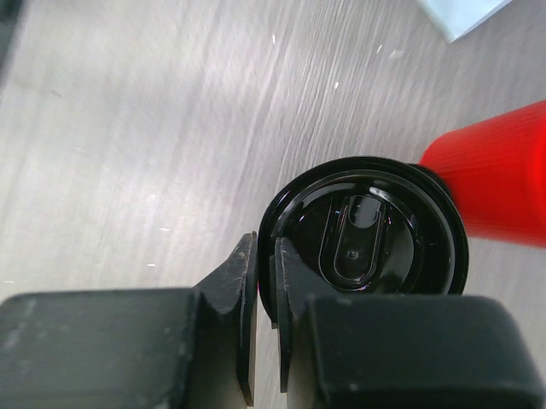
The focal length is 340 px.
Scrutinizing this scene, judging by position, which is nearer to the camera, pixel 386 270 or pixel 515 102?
pixel 386 270

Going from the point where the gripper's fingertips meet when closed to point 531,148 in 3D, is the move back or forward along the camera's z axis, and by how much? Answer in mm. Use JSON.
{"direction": "forward", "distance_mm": 42}

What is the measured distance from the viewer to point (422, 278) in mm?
147

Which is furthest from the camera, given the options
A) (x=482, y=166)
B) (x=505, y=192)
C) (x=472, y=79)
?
(x=472, y=79)

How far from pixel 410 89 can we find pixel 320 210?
23.2 cm

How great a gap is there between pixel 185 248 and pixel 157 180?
0.07m

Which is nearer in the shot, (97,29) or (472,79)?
(97,29)

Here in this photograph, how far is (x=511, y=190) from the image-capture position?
0.20 m

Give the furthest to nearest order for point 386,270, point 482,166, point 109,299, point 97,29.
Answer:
point 97,29
point 482,166
point 386,270
point 109,299

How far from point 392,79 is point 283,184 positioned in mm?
146

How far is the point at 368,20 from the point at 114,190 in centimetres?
28.7

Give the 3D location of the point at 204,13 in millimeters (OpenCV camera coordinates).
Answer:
(-65, -176, 305)

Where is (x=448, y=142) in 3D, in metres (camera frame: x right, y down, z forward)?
(0.153, -0.054, 0.291)

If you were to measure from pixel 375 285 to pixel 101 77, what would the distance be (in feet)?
0.96

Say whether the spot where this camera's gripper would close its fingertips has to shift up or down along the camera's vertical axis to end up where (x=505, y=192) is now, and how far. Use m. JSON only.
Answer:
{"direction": "up", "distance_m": 0.026}

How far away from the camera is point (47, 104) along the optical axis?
296 millimetres

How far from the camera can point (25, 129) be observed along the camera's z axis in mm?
295

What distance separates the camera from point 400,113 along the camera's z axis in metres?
0.32

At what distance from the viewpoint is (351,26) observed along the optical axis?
31.6cm

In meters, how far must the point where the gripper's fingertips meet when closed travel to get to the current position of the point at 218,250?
0.17

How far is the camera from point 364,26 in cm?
31.7

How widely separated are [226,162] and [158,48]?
0.12m

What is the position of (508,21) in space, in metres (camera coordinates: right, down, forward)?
(0.233, -0.181, 0.328)

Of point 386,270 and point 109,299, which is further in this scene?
point 386,270

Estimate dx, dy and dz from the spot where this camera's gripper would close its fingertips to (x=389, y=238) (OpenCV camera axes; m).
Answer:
(0.055, -0.002, 0.003)

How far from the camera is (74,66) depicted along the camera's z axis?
0.30m

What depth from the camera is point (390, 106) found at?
1.049ft
